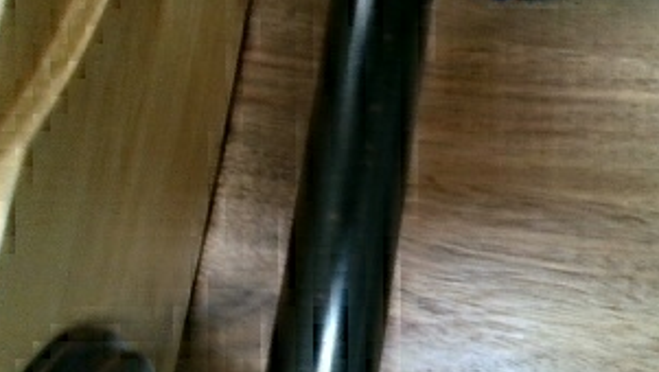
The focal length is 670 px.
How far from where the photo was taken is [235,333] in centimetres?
19.8

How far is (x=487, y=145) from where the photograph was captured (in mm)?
197

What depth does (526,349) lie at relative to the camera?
0.610 feet

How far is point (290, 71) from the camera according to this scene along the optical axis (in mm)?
209

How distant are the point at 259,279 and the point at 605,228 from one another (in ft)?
0.33

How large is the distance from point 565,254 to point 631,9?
0.08 metres

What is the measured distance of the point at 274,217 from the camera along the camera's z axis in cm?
20.2

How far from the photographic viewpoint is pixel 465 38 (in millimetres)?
203

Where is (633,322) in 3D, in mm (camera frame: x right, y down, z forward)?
(84, 38, 183)

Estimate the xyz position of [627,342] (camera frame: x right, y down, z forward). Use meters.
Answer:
(0.082, 0.043, 0.182)

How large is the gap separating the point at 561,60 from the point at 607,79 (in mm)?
15

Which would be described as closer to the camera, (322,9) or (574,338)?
(574,338)

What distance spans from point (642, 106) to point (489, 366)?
0.09 metres

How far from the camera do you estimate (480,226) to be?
19.3 cm

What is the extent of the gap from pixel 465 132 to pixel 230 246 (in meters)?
0.08

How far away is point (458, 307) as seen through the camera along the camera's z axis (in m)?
0.19

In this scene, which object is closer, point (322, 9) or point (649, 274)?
point (649, 274)

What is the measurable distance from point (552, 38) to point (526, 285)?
75 mm

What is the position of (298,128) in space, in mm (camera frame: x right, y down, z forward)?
(-9, -18, 206)

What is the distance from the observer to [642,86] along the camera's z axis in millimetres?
193

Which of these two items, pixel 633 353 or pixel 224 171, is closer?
pixel 633 353
